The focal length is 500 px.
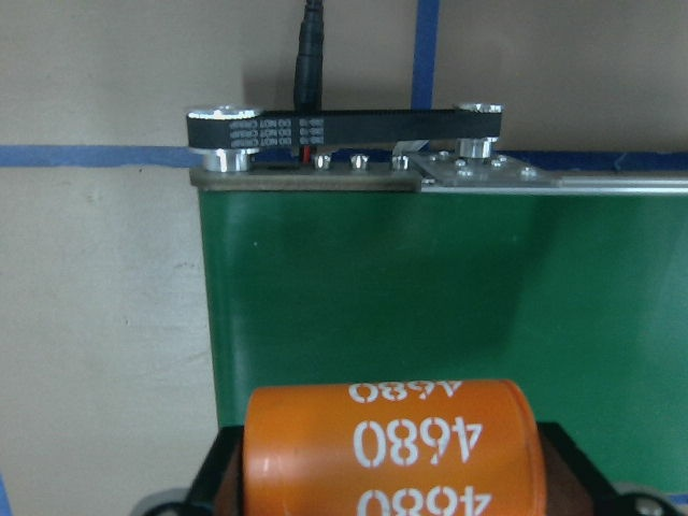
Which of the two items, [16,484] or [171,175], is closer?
[171,175]

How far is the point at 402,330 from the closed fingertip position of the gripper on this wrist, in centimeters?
4.8

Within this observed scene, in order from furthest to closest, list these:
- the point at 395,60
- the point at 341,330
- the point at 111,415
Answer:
the point at 111,415 → the point at 395,60 → the point at 341,330

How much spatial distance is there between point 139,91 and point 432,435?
0.637 feet

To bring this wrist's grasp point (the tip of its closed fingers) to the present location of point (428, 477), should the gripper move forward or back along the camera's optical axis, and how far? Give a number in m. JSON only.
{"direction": "back", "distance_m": 0.040}

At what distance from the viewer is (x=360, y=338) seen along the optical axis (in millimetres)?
197

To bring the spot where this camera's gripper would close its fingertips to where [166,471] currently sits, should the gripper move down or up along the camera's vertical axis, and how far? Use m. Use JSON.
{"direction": "down", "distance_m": 0.071}

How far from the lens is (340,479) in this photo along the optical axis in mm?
120

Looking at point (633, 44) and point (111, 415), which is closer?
point (633, 44)

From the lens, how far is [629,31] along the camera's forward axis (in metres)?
0.236

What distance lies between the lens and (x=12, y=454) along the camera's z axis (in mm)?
288

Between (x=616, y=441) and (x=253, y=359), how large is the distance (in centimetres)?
16.8

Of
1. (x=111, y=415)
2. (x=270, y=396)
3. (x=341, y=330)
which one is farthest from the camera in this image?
(x=111, y=415)

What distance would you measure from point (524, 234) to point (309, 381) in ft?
0.333

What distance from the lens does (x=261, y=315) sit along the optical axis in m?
0.190

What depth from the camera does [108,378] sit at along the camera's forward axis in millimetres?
276

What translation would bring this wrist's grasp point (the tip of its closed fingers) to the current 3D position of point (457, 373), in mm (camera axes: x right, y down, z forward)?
(33, -10, 46)

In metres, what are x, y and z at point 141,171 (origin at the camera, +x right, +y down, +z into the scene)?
(-0.098, -0.042, 0.238)

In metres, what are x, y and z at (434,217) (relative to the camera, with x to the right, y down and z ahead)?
(0.032, -0.015, 0.182)

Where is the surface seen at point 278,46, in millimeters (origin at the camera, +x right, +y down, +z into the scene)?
(-30, -96, 224)

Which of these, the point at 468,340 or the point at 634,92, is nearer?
the point at 468,340

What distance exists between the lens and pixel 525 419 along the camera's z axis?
131 millimetres

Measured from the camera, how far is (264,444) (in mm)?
126

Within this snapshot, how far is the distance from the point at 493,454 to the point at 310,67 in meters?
0.175

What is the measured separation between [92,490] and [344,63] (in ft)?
0.942

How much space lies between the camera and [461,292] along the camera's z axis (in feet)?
0.635

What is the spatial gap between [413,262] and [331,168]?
0.153 ft
